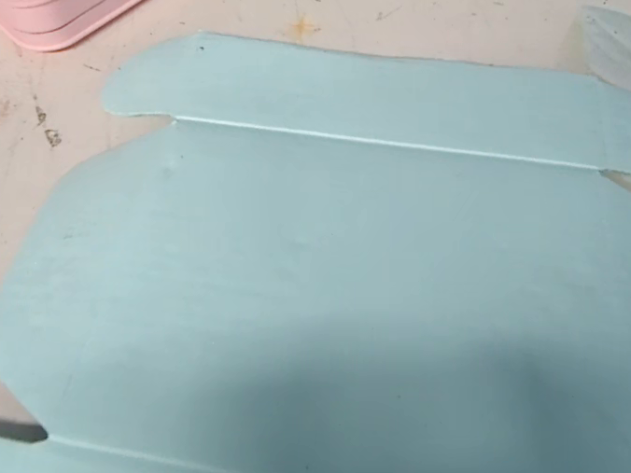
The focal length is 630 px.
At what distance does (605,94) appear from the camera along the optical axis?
222mm

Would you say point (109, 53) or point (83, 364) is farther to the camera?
point (109, 53)

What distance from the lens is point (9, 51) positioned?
0.25 meters

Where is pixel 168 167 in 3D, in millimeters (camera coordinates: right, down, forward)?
(-49, -22, 212)

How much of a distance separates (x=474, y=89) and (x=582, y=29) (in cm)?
6.0

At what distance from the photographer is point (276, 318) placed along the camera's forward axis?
18.5 centimetres

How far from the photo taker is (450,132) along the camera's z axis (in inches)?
8.45

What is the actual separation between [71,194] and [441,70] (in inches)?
5.39

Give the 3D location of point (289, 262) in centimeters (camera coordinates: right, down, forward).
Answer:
(-0.7, 0.6, 19.3)

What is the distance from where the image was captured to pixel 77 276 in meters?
0.20

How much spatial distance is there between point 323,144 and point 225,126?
1.38 inches

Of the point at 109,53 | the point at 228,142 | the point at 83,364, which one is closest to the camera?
the point at 83,364

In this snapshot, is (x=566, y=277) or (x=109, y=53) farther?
(x=109, y=53)

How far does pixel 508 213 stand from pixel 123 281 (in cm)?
12.0

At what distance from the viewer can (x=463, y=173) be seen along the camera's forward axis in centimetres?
20.7

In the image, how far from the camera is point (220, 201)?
0.20 m

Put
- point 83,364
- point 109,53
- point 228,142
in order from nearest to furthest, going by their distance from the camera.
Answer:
point 83,364 → point 228,142 → point 109,53

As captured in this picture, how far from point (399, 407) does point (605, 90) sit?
133 mm

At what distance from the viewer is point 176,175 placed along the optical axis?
0.689ft

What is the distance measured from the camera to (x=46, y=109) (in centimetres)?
23.4

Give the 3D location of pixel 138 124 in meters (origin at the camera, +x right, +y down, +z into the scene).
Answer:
(-0.064, -0.039, 0.228)

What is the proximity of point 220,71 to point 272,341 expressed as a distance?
10.0 cm
